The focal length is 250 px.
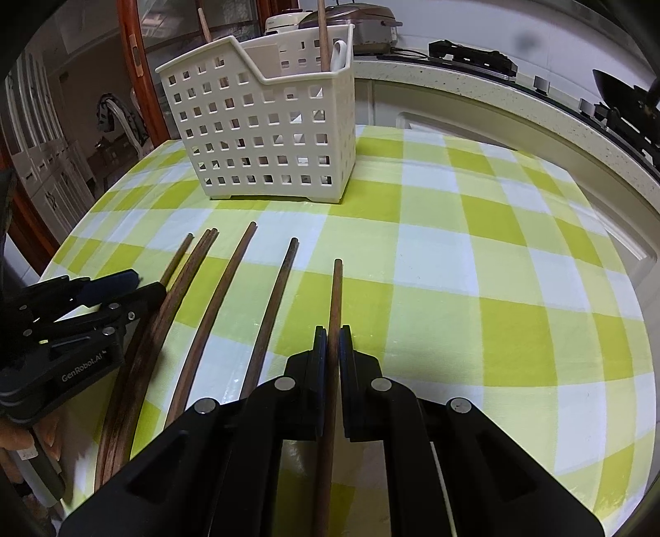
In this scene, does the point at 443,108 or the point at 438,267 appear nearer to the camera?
the point at 438,267

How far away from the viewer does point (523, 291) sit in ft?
0.46

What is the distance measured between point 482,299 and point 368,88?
489 millimetres

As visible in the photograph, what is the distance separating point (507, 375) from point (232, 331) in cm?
16.1

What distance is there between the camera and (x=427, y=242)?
6.83 inches

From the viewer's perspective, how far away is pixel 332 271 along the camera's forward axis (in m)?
0.16

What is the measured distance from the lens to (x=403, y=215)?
0.19 m

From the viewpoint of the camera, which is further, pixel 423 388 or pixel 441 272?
pixel 441 272

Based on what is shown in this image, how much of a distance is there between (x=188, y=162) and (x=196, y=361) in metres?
0.32

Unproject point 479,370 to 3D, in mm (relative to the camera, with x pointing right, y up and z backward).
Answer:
(79, -52, -113)

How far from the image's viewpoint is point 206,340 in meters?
0.14

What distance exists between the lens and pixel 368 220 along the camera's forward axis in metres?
0.19

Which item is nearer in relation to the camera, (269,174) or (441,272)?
(441,272)

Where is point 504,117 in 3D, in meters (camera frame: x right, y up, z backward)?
(0.279, 0.251, -0.283)

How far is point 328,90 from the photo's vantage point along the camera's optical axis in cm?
13.0

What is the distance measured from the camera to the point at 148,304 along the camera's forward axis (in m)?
0.14

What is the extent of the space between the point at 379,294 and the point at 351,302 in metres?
0.02

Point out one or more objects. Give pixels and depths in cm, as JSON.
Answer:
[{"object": "kitchen counter", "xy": [495, 95], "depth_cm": 25.8}]
